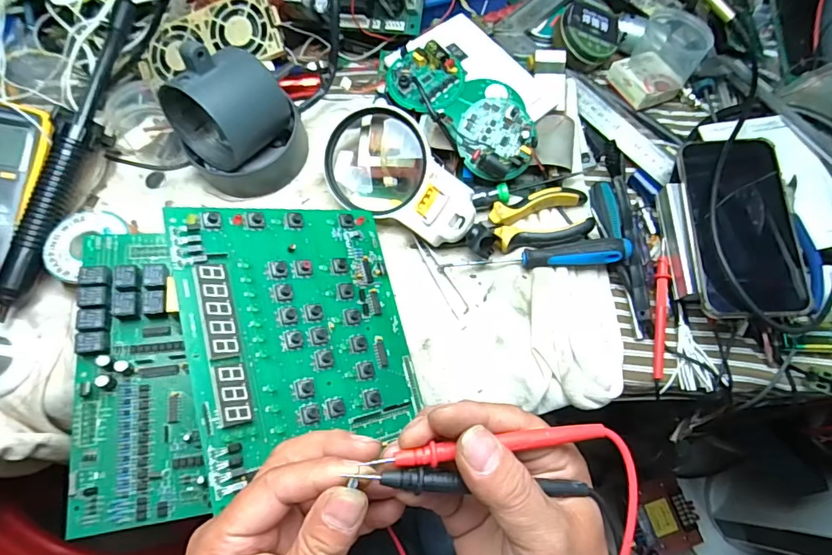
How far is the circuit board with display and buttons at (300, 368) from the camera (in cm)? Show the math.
Edge pixels: (167, 206), (219, 511)
Physical span parallel to the image plane ≈ 22.5 cm
Span in the image = √((219 − 167)² + (511 − 206)²) = 309 px
Focal length ≈ 480 px
Depth = focal length × physical span / span in the image = 480 × 22.5 / 309 = 35.0 cm
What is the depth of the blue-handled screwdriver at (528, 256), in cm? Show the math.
Edge pixels: (450, 264), (629, 260)
Physical span parallel to the image plane ≈ 15.5 cm
Span in the image = √((629 − 450)² + (264 − 260)²) = 179 px
Depth = focal length × physical span / span in the image = 480 × 15.5 / 179 = 41.6 cm
